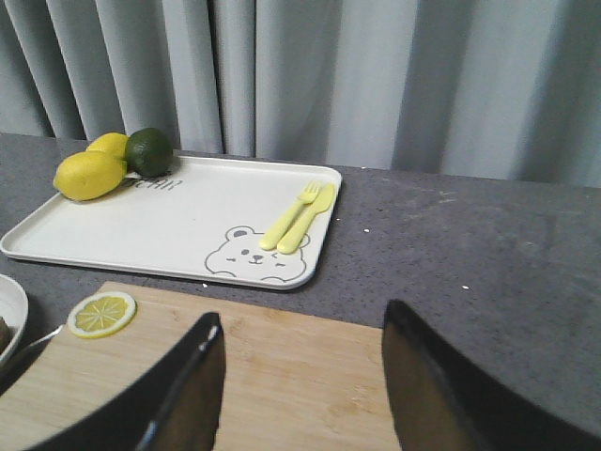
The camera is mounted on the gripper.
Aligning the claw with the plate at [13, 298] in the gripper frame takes 0.275 metres left and 0.159 metres down.
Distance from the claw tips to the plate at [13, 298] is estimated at 0.428 metres.
